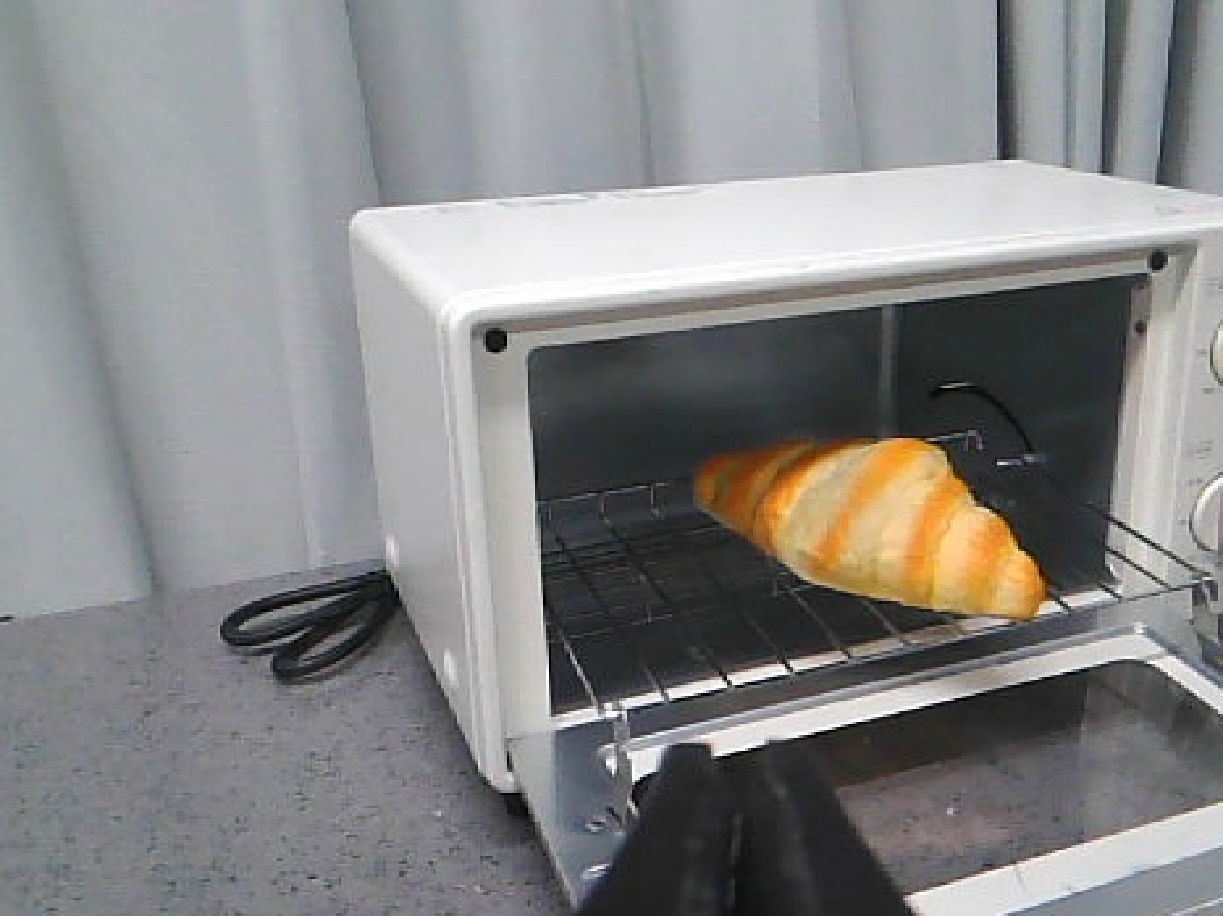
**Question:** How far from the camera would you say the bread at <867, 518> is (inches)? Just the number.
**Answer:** 18.6

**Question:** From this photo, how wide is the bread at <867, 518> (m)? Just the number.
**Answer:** 0.059

